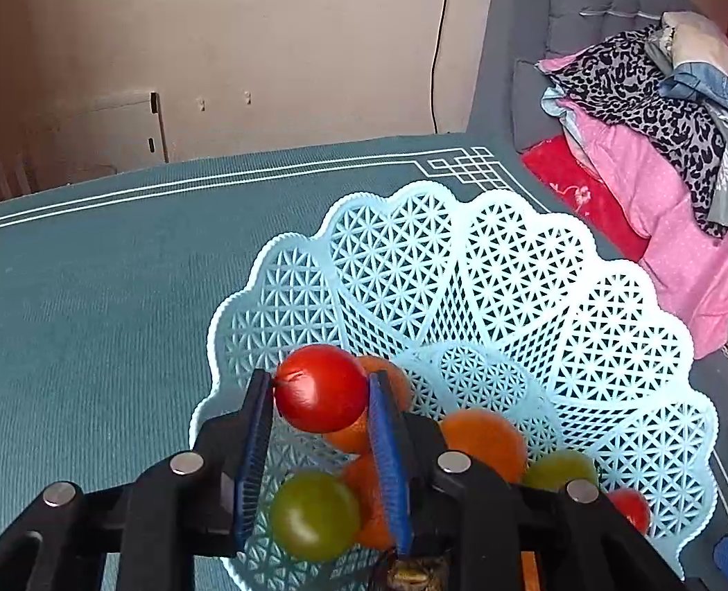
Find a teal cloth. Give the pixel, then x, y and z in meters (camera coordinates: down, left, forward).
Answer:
(9, 322), at (0.019, 0.208, 0.187)

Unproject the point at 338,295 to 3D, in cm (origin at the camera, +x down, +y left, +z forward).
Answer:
(0.0, 1.2, 19.4)

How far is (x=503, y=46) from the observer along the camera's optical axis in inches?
49.72

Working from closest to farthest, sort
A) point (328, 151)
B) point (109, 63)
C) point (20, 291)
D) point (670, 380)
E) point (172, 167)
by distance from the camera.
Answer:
1. point (670, 380)
2. point (20, 291)
3. point (172, 167)
4. point (328, 151)
5. point (109, 63)

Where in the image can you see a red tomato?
(321, 388)

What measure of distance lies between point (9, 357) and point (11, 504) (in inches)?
3.41

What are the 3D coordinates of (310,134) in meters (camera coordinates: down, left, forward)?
(-0.537, 0.172, 1.342)

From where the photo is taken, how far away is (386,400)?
10.8cm

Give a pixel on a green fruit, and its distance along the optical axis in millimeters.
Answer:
(313,515), 112 millimeters

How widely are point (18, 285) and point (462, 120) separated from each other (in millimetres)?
1646

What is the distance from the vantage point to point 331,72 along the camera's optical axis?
1.211 meters

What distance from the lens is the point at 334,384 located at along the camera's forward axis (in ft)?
0.384

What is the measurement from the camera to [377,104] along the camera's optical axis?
136.3 centimetres

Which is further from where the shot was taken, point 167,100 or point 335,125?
point 335,125

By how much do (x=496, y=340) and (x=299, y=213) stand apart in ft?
0.514

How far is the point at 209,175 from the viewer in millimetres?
306

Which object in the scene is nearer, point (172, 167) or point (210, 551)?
point (210, 551)

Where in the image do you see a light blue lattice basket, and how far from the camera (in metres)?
[495, 266], 0.217 metres

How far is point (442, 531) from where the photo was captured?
0.231ft

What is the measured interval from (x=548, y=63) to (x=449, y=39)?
0.360 metres

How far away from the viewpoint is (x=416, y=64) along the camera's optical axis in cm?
130.4
